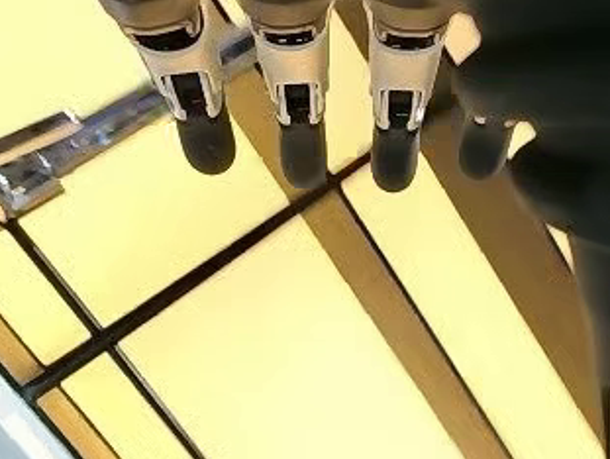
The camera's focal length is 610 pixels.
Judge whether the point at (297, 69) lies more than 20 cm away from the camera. no
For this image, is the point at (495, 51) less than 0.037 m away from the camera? no
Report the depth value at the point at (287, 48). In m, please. 0.151 m
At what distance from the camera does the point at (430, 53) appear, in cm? 16.2 cm
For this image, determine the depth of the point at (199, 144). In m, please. 0.165 m
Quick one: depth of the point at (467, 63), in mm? 66 mm
